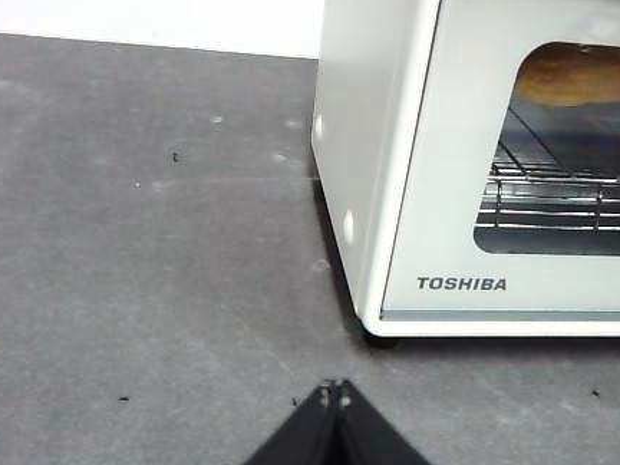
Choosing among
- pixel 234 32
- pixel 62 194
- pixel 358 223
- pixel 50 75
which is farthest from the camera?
pixel 234 32

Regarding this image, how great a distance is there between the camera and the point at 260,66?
26.61 inches

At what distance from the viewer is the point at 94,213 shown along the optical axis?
15.70 inches

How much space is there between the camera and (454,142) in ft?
0.790

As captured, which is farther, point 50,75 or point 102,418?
point 50,75

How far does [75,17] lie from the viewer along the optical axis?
0.685 meters

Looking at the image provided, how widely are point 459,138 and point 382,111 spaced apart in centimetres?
3.2

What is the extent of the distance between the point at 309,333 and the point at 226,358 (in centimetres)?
4.4

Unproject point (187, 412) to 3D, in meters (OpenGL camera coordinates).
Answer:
(-0.051, -0.075, -0.268)

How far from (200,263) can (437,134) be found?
17.3cm

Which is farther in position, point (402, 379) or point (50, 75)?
point (50, 75)

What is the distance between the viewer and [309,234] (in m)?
0.400

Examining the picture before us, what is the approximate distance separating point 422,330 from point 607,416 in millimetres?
94

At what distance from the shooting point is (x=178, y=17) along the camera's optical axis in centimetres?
69.3

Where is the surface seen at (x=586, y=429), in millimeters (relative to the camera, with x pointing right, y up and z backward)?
(122, -87, -280)

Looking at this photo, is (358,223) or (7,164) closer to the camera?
(358,223)

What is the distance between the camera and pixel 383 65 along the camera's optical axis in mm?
251

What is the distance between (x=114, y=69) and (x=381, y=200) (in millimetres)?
446

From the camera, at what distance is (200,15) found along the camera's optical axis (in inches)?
27.29

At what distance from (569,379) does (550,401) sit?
0.021 metres

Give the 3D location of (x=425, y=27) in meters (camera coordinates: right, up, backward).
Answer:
(0.038, 0.067, -0.217)

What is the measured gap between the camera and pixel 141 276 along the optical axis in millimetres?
347

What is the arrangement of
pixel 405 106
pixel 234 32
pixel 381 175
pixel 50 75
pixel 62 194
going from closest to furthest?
1. pixel 405 106
2. pixel 381 175
3. pixel 62 194
4. pixel 50 75
5. pixel 234 32
